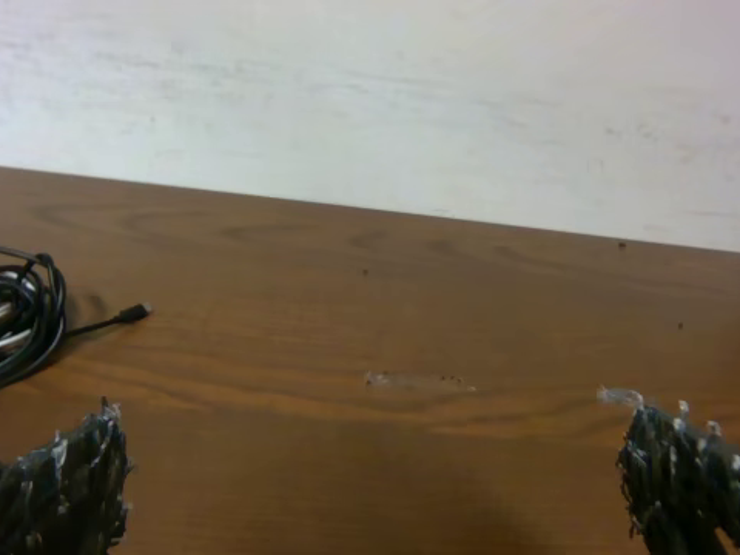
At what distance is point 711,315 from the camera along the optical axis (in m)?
0.502

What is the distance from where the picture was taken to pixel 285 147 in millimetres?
568

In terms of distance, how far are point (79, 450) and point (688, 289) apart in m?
0.609

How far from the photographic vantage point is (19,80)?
530 mm

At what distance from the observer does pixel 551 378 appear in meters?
0.383

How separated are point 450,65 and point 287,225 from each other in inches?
9.58

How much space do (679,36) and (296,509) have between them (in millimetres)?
578

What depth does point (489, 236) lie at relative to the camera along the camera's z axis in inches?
23.22

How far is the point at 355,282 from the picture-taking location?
462 mm

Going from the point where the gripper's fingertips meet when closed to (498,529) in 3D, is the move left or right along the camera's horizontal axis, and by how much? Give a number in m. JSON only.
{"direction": "right", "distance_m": 0.070}

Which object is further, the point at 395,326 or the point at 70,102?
the point at 70,102

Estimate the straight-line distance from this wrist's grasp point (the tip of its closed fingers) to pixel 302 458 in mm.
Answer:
210

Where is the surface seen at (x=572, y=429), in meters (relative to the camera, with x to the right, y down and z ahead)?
(0.137, 0.103, 0.339)

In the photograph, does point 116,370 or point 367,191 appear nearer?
point 116,370

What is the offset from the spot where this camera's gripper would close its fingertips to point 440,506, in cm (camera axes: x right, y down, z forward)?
(4.0, 9.1, 18.0)

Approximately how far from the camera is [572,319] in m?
0.460

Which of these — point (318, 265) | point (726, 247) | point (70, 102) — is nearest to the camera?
point (318, 265)

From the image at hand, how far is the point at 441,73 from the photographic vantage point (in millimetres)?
531

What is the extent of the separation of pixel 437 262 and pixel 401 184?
0.415ft

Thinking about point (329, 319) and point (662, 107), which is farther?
point (662, 107)

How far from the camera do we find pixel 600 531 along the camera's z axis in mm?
274

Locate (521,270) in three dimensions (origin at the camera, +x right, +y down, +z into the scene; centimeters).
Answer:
(16.0, -0.7, 52.8)

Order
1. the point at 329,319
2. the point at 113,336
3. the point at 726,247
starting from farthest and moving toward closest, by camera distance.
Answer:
the point at 726,247 → the point at 329,319 → the point at 113,336

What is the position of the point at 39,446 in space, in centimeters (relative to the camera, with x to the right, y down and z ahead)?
(-18.3, 9.3, 27.3)

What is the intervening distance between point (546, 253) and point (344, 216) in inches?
9.27

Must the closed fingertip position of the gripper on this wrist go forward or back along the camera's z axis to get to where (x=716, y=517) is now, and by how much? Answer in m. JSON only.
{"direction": "back", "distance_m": 0.026}

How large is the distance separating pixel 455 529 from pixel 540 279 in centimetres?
31.2
